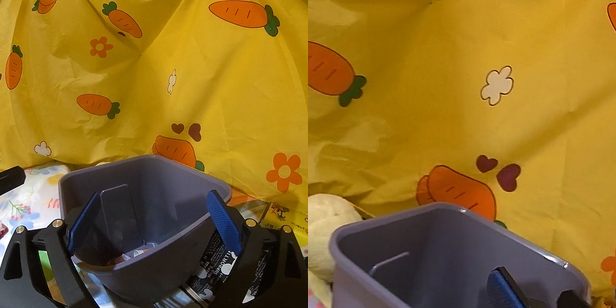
Could you estimate how far the cream plush ball at (x=313, y=231) is from the camera? It's roughly 34 centimetres from the lens.
Tell me the distance from the viewpoint to the yellow carrot-print cloth at (x=383, y=63). Approximately 50 centimetres.
How far away from the viewer does the spot at pixel (x=359, y=30) sit? Roughly 44 centimetres.
Give me the range from the camera to the spot at pixel (x=496, y=245). It's 37 centimetres away.
Estimate the distance between the camera and the spot at pixel (x=513, y=12). Somewhere near 44 centimetres.
From where this photo was taken, how far away is the spot at pixel (x=452, y=202)? Around 52 centimetres.
Distance of the spot at pixel (x=550, y=43) from the lens? The camera is 42 centimetres from the spot at pixel (x=550, y=43).
